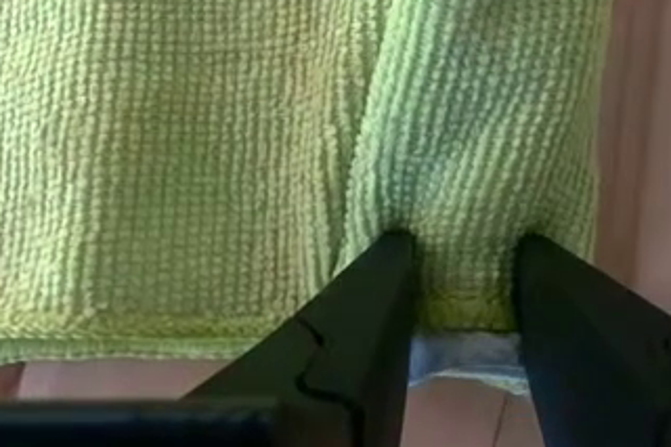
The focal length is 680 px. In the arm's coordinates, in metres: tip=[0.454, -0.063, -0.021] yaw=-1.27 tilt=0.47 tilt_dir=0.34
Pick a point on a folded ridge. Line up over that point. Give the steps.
Folded ridge: pixel (477, 198)
Where the gripper would land: (477, 269)
Gap right in the picture ≈ -0.001 m
Gap up in the picture ≈ 0.011 m
Picture right, in the arm's axes = (cos(yaw), sin(yaw)) = (cos(-1.27), sin(-1.27)) = (0.296, -0.955)
Picture up, in the arm's axes = (-sin(yaw), cos(yaw)) = (0.955, 0.296)
Move = gap right × picture right + gap up × picture up = -0.001 × (0.296, -0.955) + 0.011 × (0.955, 0.296) = (0.010, 0.004) m
New position = tip + move = (0.454, -0.063) + (0.010, 0.004) = (0.464, -0.059) m
Length of the move = √(0.010² + 0.004²) = 0.011 m
Lined up before the move (within 0.02 m)? 0.011 < 0.02, so yes
